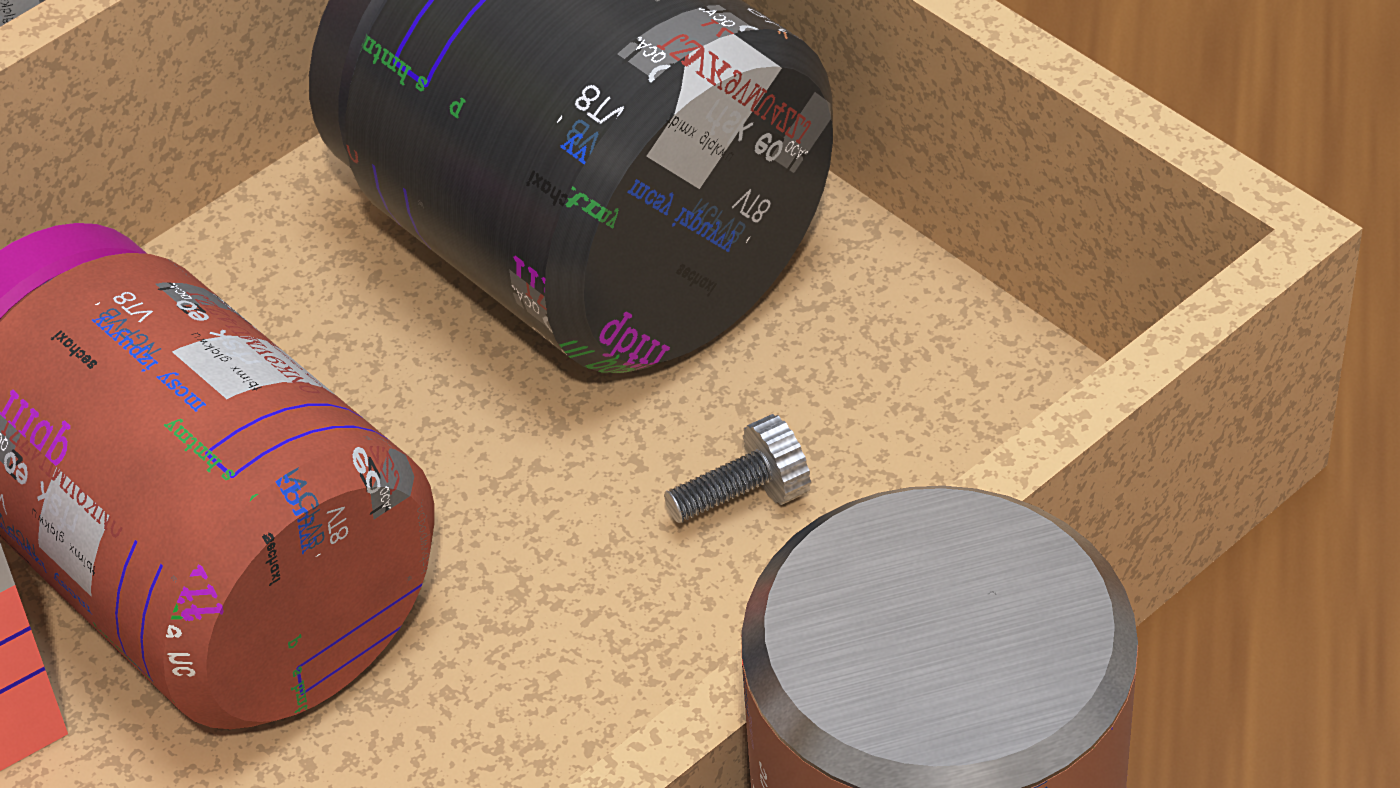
Which one's nearer, point column 423, row 379 or the jar at pixel column 196, row 483?
Answer: jar at pixel column 196, row 483
Compute the depth of the bolt at pixel column 758, row 467 in camera coordinates. Give it in inches. Number only.
Answer: 26.6
Can you tell if point column 1073, row 283 is more than 20 inches away from the camera? Yes or no?
Answer: Yes.
What's the camera depth reading for point column 50, row 479 (inches)? Number only.
Answer: 24.6
What's the depth to point column 657, row 545 (inches)? Number only.
Answer: 26.7
Range to point column 2, row 175 (inches)? Number only.
Answer: 27.7
distance camera point column 759, row 520
Give it in inches. Number only.
Answer: 26.8
Range to point column 667, row 231 (inches)? Number only.
Answer: 26.5
